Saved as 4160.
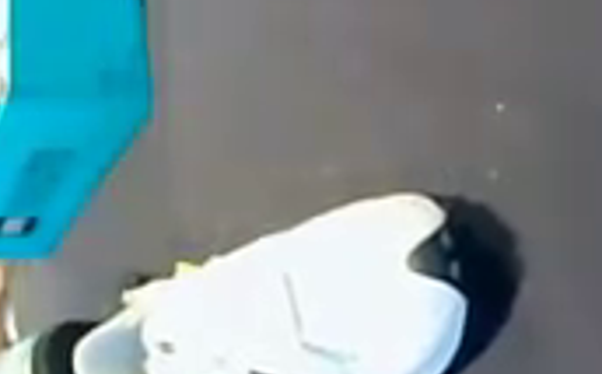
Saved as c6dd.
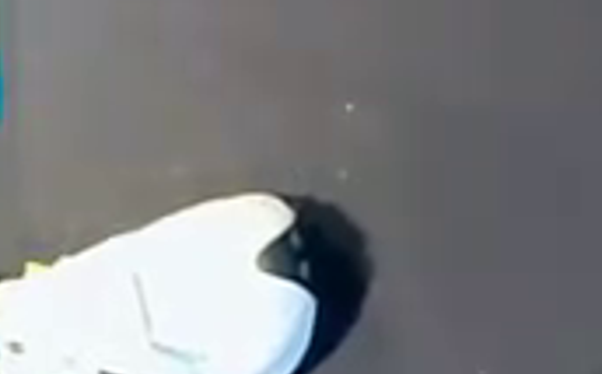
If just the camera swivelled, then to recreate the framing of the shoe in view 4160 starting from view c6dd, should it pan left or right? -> Left
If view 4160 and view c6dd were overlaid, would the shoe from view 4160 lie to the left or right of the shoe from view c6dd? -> Right
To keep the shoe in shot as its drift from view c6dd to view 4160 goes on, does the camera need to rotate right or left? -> Right
